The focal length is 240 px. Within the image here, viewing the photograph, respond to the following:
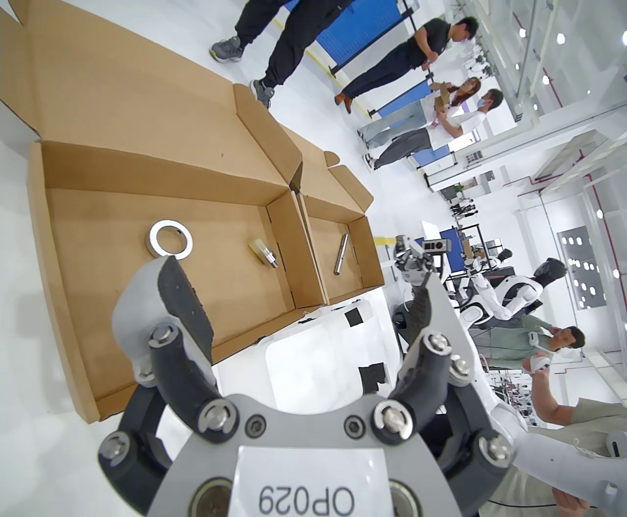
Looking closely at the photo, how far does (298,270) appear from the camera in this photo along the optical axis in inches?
16.54

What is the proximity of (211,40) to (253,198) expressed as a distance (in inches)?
72.33

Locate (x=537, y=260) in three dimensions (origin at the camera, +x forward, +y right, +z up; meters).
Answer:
(4.458, 4.715, 0.022)

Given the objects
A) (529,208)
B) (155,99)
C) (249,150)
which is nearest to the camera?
(155,99)

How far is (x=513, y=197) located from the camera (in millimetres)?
4797

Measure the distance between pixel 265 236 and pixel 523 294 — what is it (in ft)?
7.51

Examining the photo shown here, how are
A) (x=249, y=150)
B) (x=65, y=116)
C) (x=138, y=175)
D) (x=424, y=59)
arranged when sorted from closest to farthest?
(x=65, y=116) → (x=138, y=175) → (x=249, y=150) → (x=424, y=59)

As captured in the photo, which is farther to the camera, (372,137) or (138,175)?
(372,137)

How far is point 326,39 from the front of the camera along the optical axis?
2.85 m

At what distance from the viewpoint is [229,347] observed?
28.8 cm

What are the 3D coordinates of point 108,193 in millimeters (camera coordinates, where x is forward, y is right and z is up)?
(247, -214, 75)

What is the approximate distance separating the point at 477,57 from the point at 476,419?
570.3cm

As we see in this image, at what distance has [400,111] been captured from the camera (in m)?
2.61

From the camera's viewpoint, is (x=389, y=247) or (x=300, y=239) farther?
(x=389, y=247)

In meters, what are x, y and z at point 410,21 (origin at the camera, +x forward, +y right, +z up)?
(2.655, 1.315, 2.964)

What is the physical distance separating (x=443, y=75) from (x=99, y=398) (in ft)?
18.43

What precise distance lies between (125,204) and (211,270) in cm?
12.5

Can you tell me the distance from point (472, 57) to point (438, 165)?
1.98 metres

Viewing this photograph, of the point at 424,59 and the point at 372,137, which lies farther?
the point at 372,137

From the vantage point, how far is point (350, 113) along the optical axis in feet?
10.13

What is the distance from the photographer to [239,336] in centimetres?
32.7

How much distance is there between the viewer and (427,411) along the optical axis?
0.06 m

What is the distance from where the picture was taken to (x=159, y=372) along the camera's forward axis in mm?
66
